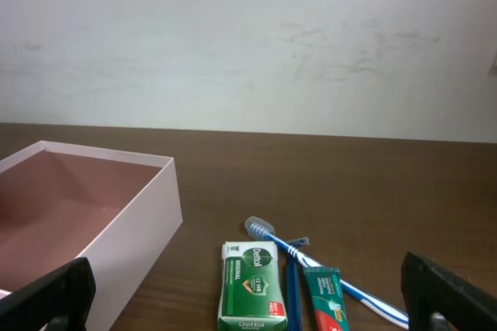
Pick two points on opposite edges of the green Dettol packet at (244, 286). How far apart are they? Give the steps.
Real span ≈ 4.8 cm
Opposite edges: (223, 286), (279, 286)
Span in the image = 279 - 223 = 56 px
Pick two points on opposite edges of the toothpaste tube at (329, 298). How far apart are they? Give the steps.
Real span ≈ 2.7 cm
Opposite edges: (312, 301), (342, 296)
Span in the image = sqrt((342 - 312)^2 + (301 - 296)^2) = 30 px
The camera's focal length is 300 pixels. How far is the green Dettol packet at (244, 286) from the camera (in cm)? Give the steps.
Depth = focal length * real span / span in the image = 300 * 4.8 / 56 = 25.7 cm
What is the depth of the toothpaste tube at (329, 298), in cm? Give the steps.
Depth = focal length * real span / span in the image = 300 * 2.7 / 30 = 27.0 cm
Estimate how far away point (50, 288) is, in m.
0.07
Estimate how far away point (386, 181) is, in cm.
45.8
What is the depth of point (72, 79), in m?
0.63
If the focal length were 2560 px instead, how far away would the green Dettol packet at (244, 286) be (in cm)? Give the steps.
Depth = focal length * real span / span in the image = 2560 * 4.8 / 56 = 219.4 cm
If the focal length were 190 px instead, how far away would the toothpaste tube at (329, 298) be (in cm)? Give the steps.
Depth = focal length * real span / span in the image = 190 * 2.7 / 30 = 17.1 cm
